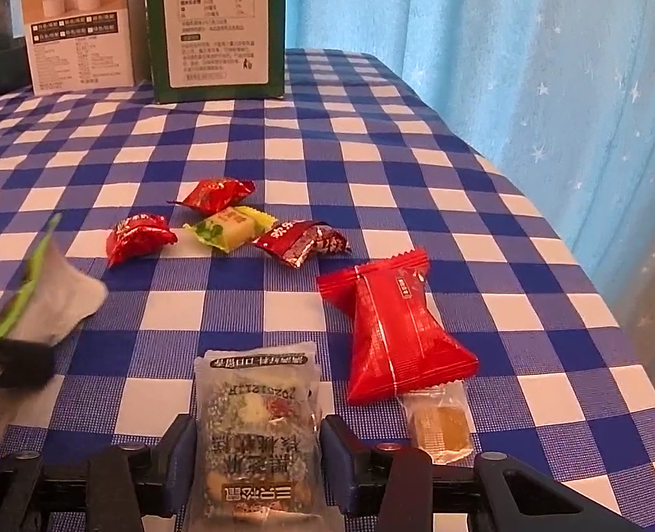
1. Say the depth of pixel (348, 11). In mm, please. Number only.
642
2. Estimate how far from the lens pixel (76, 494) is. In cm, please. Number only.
7.3
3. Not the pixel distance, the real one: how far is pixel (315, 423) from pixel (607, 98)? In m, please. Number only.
0.751
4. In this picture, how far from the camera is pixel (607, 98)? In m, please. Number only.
0.637
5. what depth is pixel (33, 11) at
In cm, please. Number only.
41.0
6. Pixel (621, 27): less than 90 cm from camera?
yes
